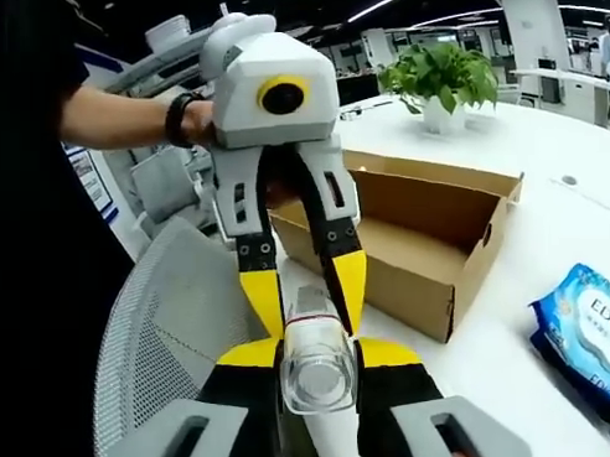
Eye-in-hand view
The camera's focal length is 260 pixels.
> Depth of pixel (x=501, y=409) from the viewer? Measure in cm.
Somewhere near 13.6 cm.
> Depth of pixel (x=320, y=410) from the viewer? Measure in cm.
Somewhere near 8.2 cm.
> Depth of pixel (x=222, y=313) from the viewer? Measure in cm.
Somewhere near 31.8 cm.
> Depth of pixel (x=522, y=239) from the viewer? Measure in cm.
Somewhere near 27.4 cm.
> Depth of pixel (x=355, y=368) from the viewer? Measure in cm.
Somewhere near 8.9 cm.
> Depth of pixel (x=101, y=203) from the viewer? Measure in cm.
Somewhere near 166.0 cm.
